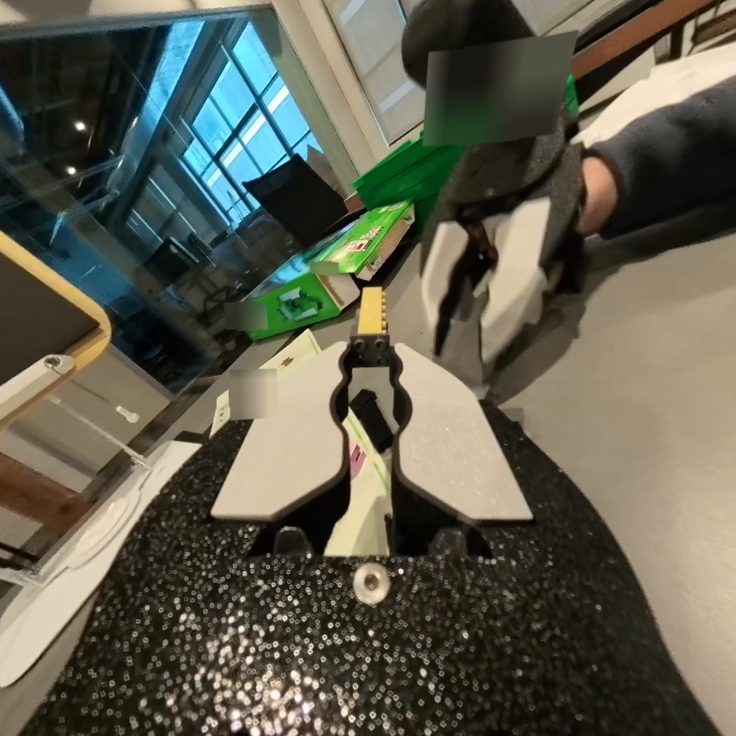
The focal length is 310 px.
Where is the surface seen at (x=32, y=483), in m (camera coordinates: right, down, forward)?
(-1.850, 0.636, 1.700)

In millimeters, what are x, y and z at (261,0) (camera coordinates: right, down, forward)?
(-1028, -3533, 2972)

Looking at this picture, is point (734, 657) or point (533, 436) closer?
point (734, 657)

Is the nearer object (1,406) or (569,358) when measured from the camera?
(569,358)

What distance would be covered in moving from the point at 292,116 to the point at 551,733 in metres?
5.280

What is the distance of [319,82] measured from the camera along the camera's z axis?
3414mm

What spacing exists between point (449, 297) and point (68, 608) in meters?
0.419

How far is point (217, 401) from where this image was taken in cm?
47.1

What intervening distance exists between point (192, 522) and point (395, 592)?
4.2 cm

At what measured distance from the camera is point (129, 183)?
4.074 m

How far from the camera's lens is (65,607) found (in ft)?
0.908

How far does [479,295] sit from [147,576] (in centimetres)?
29.3

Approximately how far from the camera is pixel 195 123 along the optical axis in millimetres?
4278

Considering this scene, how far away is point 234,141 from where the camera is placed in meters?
4.472

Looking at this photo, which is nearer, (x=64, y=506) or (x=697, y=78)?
(x=697, y=78)

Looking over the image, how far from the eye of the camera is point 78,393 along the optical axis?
2.874m

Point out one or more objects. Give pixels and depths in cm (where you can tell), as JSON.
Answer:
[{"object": "lego assembly", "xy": [372, 318], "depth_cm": 13.3}, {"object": "green lego box", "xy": [318, 278]}]

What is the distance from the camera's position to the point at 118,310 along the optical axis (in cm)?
324.0
